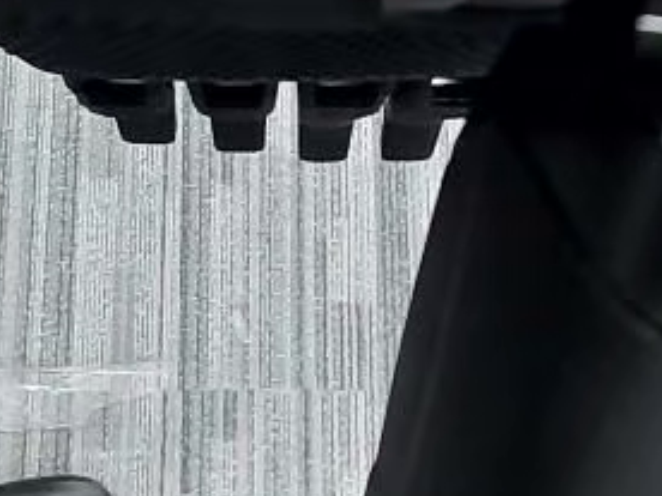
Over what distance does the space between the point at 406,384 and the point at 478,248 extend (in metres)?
0.015

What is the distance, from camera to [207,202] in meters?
0.624

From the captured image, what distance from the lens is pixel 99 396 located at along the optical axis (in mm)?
575

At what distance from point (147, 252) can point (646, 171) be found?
0.589m

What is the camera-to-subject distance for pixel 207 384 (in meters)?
0.604

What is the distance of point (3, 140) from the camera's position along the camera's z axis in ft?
1.895

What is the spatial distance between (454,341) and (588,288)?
0.043 ft

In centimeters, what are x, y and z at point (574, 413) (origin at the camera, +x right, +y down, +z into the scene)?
(1.5, 1.0, 4.5)

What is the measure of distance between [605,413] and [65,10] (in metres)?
0.047

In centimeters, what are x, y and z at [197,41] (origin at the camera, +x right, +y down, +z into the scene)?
(-1.2, -1.8, 6.1)

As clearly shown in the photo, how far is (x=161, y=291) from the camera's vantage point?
602mm

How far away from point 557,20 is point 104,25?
0.115 feet

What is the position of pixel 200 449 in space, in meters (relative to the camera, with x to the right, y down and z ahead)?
(-0.110, 0.168, 0.596)

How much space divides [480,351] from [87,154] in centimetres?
59.5

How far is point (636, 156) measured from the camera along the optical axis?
4.1 centimetres

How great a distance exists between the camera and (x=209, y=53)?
0.065 m

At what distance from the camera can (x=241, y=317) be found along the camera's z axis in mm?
622

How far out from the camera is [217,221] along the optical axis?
2.053 ft
